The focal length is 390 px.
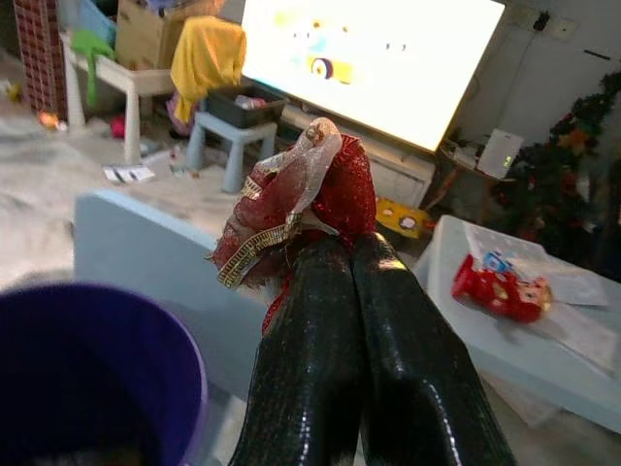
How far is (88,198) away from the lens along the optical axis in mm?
524

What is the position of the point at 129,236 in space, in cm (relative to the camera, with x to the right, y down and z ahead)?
(-23.4, 1.6, 51.9)

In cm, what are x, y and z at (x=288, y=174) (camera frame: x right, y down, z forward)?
(-0.5, -1.2, 9.6)

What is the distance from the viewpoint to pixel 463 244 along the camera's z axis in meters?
1.04

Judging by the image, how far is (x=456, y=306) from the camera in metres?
0.82

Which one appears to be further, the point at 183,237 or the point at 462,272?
the point at 462,272

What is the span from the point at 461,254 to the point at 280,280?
96.9 centimetres

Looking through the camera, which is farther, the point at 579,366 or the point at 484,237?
the point at 484,237

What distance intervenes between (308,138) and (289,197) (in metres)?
0.01

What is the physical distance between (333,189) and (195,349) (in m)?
0.36

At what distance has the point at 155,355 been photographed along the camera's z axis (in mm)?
474

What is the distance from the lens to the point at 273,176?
0.10 m

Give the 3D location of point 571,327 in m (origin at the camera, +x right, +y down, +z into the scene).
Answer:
(0.573, 0.226, 0.860)

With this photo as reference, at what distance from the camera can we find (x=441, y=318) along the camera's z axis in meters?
0.06

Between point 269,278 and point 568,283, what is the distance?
1116 mm

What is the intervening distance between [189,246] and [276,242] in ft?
1.36

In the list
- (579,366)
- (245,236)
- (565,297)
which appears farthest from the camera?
(565,297)

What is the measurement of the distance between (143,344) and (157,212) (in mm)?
167

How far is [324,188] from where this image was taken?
9.8 centimetres

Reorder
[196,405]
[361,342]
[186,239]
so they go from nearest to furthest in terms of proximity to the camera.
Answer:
[361,342] → [196,405] → [186,239]

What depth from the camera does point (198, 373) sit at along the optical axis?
39.9cm

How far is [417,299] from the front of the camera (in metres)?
0.06

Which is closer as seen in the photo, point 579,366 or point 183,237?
point 183,237
